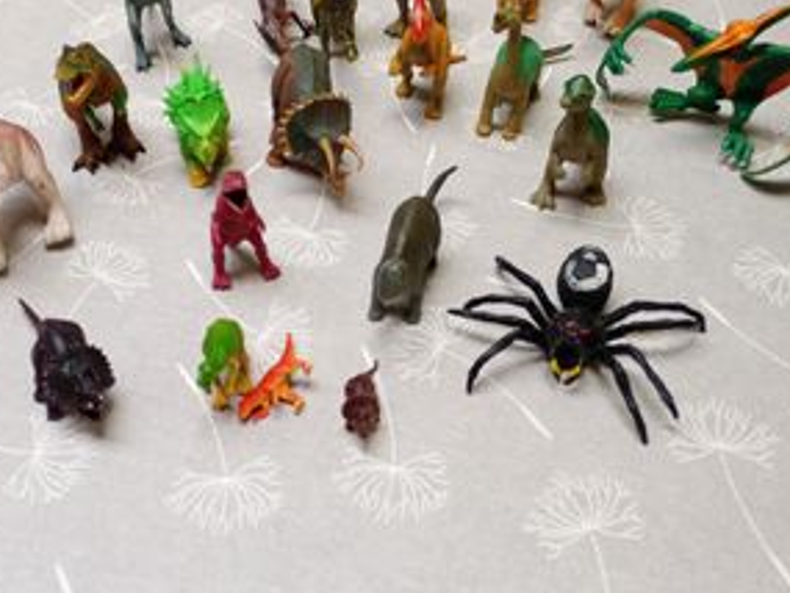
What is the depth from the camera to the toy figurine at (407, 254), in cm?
67.3
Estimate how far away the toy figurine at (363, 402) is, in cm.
59.1
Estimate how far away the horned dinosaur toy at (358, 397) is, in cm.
59.1
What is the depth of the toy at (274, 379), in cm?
53.5
